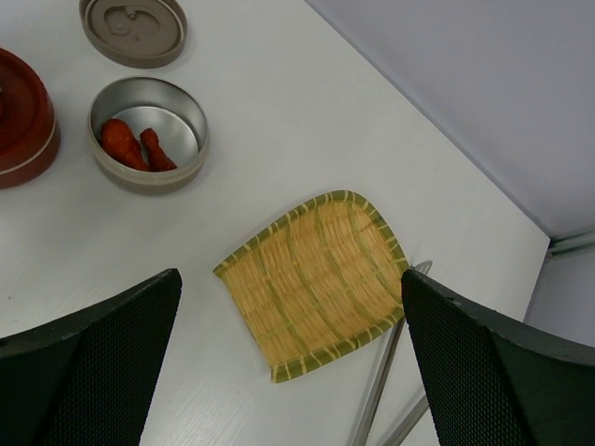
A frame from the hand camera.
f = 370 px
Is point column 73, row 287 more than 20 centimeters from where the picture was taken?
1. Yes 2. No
1
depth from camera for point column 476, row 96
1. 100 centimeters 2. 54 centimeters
2
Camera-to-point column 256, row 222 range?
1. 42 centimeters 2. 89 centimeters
1
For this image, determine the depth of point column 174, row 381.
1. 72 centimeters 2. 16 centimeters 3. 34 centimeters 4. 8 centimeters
3
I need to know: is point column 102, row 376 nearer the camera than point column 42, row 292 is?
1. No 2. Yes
2
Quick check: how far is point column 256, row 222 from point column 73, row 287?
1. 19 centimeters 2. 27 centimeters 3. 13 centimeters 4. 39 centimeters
1
